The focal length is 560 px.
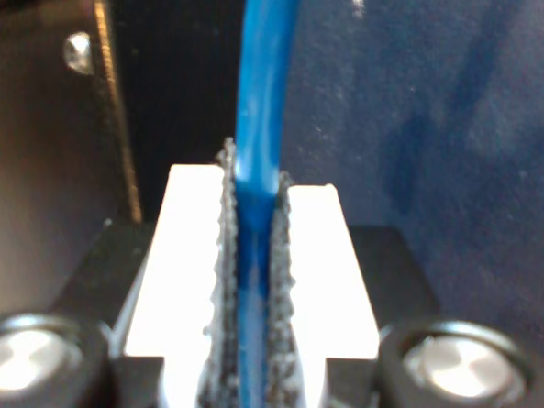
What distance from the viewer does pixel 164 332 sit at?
7.3cm

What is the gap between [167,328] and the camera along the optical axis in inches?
2.89

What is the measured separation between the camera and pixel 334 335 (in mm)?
74

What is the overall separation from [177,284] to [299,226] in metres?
0.025

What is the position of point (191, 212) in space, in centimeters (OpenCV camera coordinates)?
(-1.4, 0.1, 9.7)

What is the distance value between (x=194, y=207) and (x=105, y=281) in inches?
0.87

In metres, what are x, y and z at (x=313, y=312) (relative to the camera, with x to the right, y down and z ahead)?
(0.006, 0.015, 0.078)

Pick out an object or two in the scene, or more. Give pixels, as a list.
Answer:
- blue ethernet cable [262,103]

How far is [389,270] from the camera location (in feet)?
0.286

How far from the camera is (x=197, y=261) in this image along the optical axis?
0.281 ft

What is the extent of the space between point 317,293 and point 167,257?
0.024 m

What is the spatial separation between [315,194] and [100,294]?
0.142ft

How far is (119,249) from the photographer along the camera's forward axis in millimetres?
90

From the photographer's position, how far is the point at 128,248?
91 millimetres

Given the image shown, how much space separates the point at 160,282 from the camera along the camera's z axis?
0.266ft
